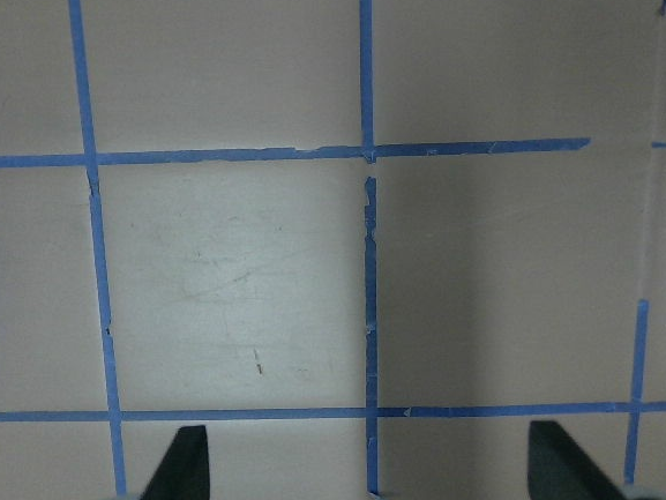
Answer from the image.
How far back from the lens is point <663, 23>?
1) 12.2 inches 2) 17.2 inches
2) 17.2 inches
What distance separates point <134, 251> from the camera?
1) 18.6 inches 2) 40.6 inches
1) 18.6 inches
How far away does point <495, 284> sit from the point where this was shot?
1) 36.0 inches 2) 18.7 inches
2) 18.7 inches
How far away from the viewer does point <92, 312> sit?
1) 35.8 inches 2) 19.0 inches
2) 19.0 inches
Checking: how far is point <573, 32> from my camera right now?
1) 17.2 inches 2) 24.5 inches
1) 17.2 inches
